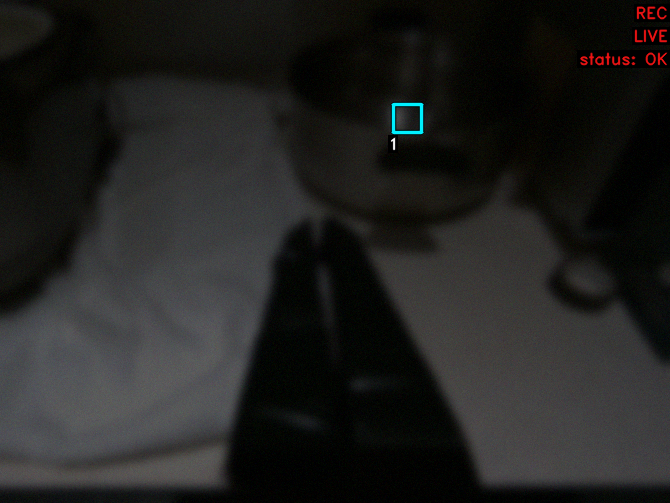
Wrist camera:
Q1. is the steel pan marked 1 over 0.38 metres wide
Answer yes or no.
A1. No

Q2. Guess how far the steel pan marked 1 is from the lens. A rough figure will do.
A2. Depth: 0.56 metres.

